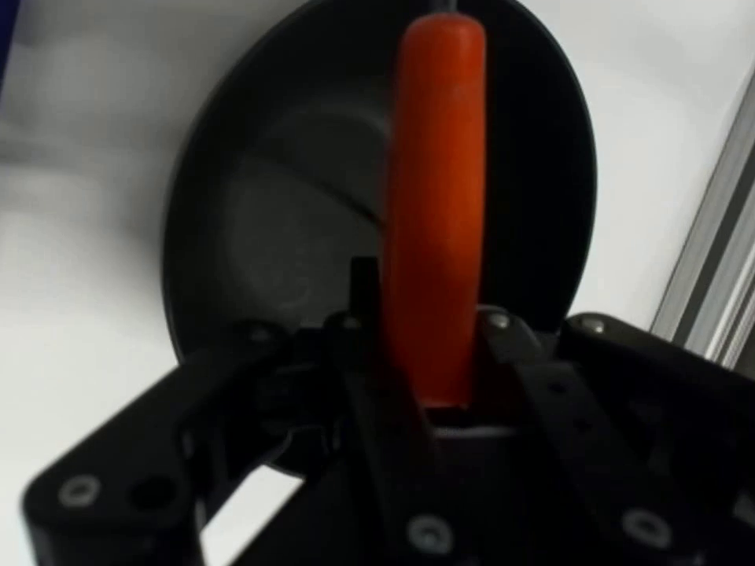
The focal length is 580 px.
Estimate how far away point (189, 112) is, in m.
0.235
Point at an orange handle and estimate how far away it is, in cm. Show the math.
Position in the image: (437, 152)
Edges: (387, 206), (483, 212)
Size in the image = √((483 − 387)² + (212 − 206)²) = 96 px
Physical size ≈ 2.1 cm
Distance = focal length × physical size / size in the image = 580 × 2.1 / 96 = 12.7 cm
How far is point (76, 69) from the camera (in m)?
0.215
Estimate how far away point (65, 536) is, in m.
0.074
